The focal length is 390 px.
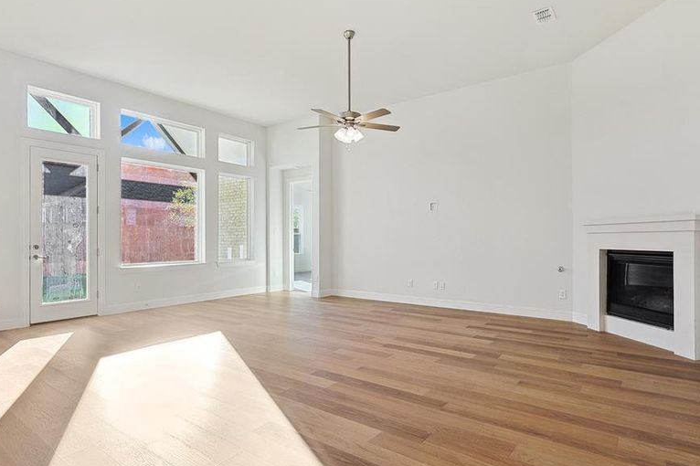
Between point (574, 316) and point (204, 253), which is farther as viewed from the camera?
point (204, 253)

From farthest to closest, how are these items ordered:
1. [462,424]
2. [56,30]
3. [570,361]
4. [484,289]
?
1. [484,289]
2. [56,30]
3. [570,361]
4. [462,424]

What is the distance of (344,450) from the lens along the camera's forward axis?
81.6 inches

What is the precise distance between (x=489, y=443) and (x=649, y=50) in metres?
4.43

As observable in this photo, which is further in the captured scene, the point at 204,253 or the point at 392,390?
the point at 204,253

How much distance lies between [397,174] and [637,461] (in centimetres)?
548

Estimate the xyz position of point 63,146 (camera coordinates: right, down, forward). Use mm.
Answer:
(-3952, -1189, 5458)

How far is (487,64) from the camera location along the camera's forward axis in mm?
5306

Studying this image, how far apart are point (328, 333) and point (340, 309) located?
5.11 feet

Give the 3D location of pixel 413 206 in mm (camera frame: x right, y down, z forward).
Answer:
(1095, -445, 6704)

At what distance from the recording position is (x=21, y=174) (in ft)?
16.7

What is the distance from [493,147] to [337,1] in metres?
3.18

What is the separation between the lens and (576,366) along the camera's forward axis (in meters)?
3.39

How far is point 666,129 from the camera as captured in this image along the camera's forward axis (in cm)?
403

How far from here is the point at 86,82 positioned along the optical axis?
18.5 ft

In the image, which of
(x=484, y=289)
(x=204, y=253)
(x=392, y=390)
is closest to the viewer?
(x=392, y=390)

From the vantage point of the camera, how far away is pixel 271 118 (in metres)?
7.84

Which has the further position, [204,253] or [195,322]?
[204,253]

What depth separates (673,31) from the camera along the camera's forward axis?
3.90 meters

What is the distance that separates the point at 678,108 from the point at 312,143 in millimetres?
5559

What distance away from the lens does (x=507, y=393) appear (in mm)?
2824

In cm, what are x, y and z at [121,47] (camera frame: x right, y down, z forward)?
(-279, -226, 485)

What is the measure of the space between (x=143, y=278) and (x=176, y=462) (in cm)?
505
